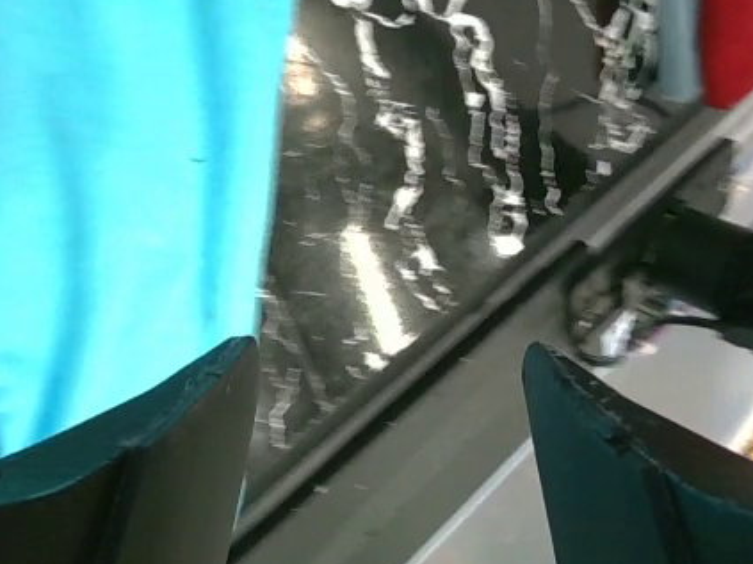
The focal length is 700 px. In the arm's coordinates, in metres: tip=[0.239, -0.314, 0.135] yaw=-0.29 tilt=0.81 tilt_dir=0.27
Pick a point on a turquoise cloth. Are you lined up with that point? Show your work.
Turquoise cloth: pixel (41, 102)
Where the gripper would land if it went straight down: (151, 199)
Error right in the picture ≈ -0.028 m
Error up in the picture ≈ 0.037 m
Picture right, in the arm's axes = (cos(yaw), sin(yaw)) = (cos(-0.29), sin(-0.29)) = (0.958, -0.286)
Picture up, in the arm's axes = (-sin(yaw), cos(yaw)) = (0.286, 0.958)
Move = error right × picture right + error up × picture up = -0.028 × (0.958, -0.286) + 0.037 × (0.286, 0.958) = (-0.016, 0.043) m
New position = tip + move = (0.239, -0.314) + (-0.016, 0.043) = (0.223, -0.271) m
Distance to move = √((-0.016)² + 0.043²) = 0.046 m
Lined up (within 0.02 m)? 0.046 ≥ 0.02, so no
